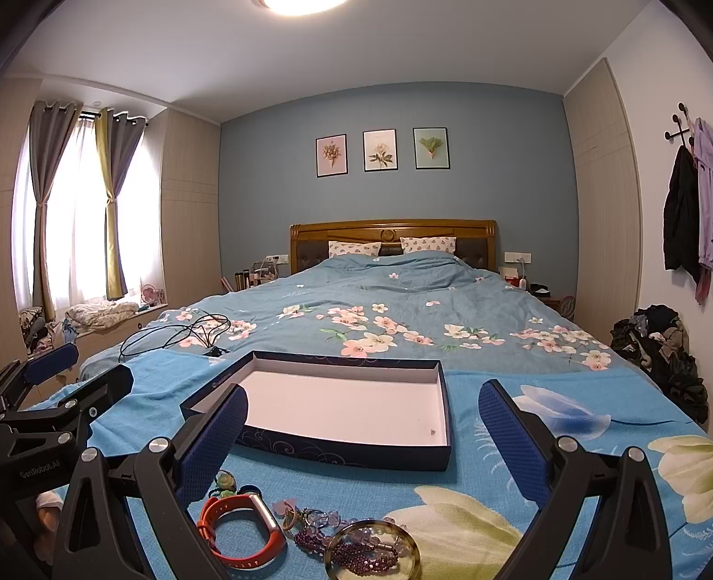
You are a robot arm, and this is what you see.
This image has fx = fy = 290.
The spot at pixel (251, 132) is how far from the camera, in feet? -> 8.5
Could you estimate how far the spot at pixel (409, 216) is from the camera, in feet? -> 7.8
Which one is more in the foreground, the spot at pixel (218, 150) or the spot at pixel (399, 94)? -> spot at pixel (399, 94)
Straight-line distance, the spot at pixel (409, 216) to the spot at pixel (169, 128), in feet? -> 8.0
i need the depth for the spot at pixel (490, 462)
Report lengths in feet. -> 0.7
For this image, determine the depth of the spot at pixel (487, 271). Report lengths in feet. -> 6.3
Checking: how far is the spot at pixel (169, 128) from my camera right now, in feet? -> 6.4
